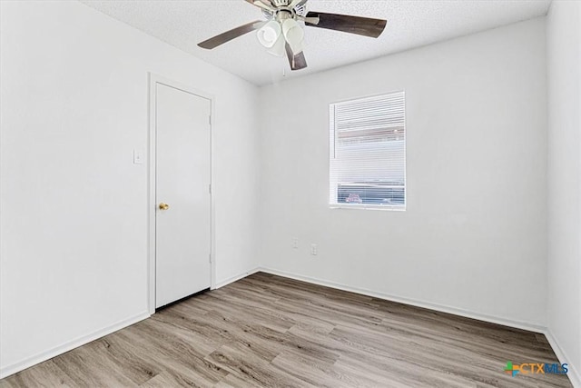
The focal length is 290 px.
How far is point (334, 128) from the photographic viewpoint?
3463 mm

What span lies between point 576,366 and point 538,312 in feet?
2.34

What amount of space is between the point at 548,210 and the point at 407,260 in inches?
47.2

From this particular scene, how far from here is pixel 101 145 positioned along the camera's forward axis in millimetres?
2312

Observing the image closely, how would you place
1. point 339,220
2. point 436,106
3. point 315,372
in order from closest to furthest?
point 315,372 → point 436,106 → point 339,220

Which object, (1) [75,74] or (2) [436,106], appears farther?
(2) [436,106]

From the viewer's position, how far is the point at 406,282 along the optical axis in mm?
2961

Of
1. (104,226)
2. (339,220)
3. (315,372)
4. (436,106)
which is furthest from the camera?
(339,220)

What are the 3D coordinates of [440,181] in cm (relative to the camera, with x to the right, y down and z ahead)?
(141, -12, 276)

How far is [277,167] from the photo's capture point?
387cm

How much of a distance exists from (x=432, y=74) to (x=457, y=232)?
1495 mm

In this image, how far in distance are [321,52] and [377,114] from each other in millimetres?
872

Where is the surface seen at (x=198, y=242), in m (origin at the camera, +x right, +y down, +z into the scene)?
(-0.99, 0.52, 3.17)

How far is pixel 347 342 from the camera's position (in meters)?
2.25

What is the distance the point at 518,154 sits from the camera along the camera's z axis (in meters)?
2.42

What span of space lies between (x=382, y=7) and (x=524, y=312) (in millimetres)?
2689

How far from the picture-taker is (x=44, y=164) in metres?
1.99

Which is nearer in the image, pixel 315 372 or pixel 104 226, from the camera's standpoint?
pixel 315 372

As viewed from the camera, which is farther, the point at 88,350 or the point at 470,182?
the point at 470,182

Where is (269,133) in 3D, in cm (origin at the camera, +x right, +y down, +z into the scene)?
(-29, -82, 394)

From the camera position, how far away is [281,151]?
3.82 meters

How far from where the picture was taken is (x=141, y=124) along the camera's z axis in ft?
8.54

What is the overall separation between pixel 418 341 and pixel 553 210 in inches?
55.2
